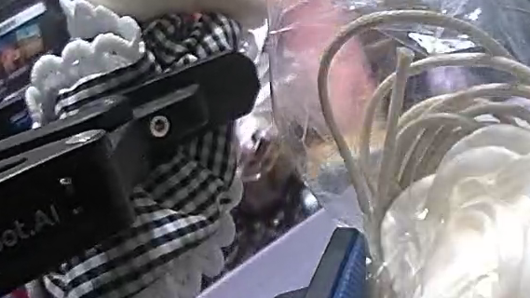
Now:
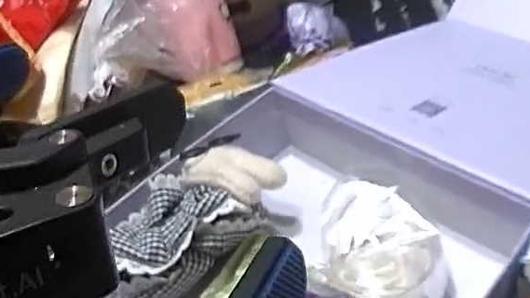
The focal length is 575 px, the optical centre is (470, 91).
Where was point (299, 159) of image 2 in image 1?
hidden
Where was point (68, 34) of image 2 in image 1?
hidden
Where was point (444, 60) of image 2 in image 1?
out of view
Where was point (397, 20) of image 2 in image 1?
out of view
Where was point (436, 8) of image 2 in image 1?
out of view
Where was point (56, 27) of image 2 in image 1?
hidden
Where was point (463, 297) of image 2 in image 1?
out of view
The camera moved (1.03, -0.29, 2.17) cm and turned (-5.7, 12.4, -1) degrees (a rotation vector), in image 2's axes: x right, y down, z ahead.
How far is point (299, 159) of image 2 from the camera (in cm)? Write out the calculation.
Match in image 1: hidden, so can't triangulate
Depth by eye ≈ 41.3 cm
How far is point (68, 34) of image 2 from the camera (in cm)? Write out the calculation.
Match in image 1: hidden, so can't triangulate
Depth by eye ≈ 40.6 cm
